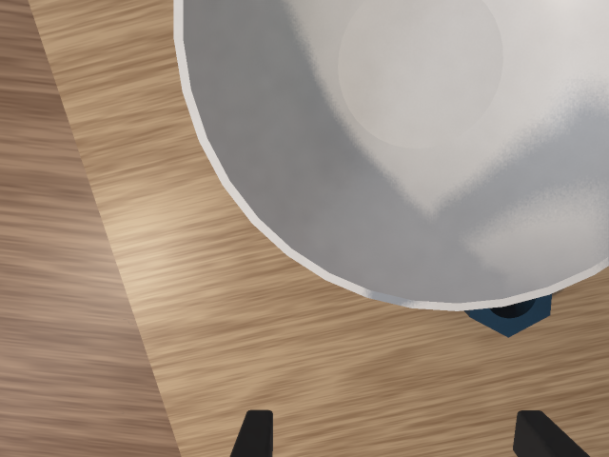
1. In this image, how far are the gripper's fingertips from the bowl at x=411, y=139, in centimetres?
~13.9 cm
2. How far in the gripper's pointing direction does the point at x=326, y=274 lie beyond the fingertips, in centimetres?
~5.0 cm
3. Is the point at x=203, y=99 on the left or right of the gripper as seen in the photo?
Left
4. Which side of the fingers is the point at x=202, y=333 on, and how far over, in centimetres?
Left 7.7 cm
